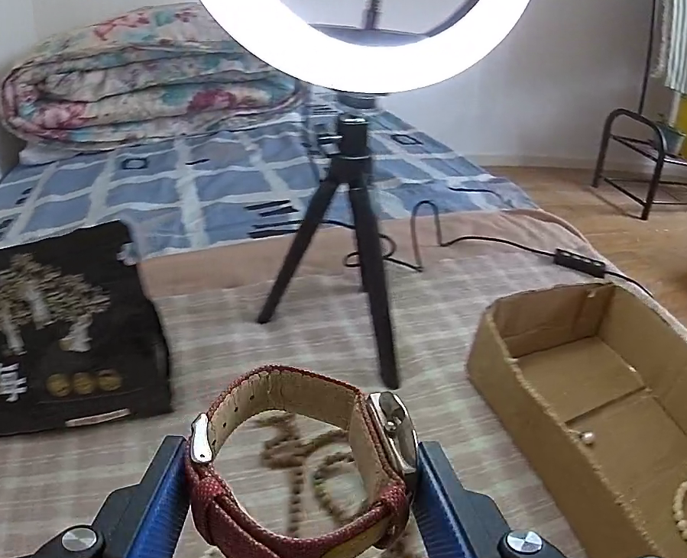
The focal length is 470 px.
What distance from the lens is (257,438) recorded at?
304 millimetres

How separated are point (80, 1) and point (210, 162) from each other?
0.88 m

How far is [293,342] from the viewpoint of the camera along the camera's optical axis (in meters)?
0.40

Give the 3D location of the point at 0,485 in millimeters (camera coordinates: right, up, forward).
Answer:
(-238, -139, 240)

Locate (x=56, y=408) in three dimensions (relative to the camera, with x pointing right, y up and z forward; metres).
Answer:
(-0.201, -0.088, 0.278)

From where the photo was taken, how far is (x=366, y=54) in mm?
272

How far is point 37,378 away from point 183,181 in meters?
0.55

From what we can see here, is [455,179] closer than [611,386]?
No

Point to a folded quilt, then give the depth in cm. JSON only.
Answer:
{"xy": [150, 77], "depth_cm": 92.1}

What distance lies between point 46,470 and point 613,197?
6.831 feet

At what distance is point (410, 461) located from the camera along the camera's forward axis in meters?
0.10

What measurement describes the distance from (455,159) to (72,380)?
2.690 feet

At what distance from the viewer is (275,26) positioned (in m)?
0.23

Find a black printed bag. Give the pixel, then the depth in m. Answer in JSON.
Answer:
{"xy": [13, 344], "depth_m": 0.259}

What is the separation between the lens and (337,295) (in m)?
0.46

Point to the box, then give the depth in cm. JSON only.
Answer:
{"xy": [624, 413], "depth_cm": 32.3}

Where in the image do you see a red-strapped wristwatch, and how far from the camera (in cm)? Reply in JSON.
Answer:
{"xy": [296, 459], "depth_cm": 28.4}

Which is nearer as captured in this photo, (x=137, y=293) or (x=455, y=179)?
(x=137, y=293)

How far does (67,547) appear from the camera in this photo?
0.204 feet

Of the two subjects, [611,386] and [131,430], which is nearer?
[131,430]

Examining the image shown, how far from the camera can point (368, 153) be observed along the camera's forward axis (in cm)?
32.8
